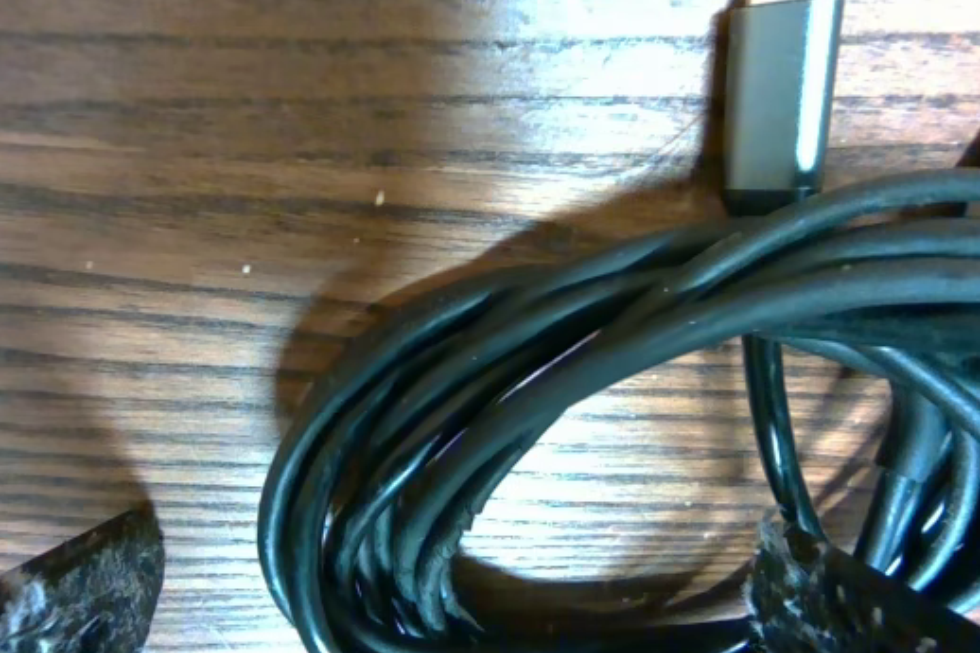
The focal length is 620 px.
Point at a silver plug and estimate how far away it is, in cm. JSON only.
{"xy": [780, 93], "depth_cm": 7.0}
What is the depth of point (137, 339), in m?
0.081
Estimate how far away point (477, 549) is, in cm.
10.5
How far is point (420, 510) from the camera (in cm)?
8.2
